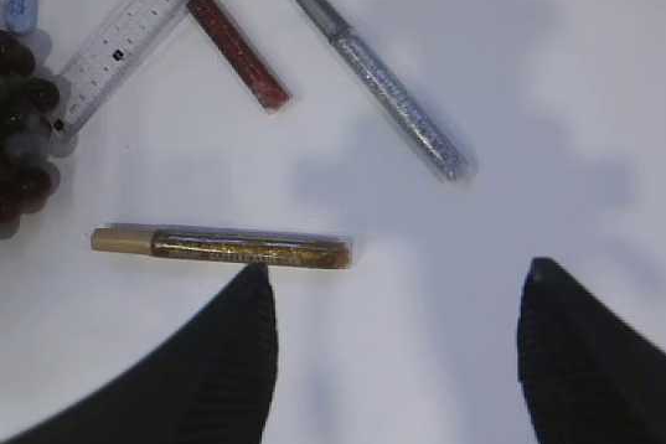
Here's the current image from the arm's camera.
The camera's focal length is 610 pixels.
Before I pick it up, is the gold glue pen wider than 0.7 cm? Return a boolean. true
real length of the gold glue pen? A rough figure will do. approximately 13 cm
